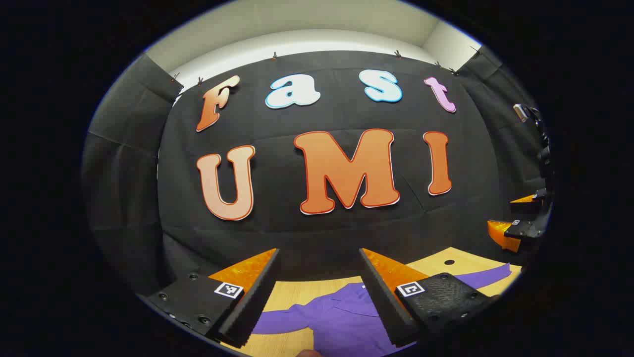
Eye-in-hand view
Point (348,122) and the light wooden table at (291,292): distance?
[a] 85.2 cm [b] 39.3 cm
a
What's the camera's distance to the light wooden table at (291,292)?
[a] 53.1 cm [b] 157.6 cm [c] 30.8 cm [d] 91.5 cm
a
What's the depth to point (348,122)?
[a] 25.3 cm [b] 87.6 cm [c] 38.3 cm [d] 57.9 cm
d
Camera-to-point (292,294) range?
[a] 51.3 cm [b] 15.5 cm [c] 28.2 cm
a
What distance is point (219,265) from the camera at?
[a] 32.6 cm [b] 59.4 cm
b
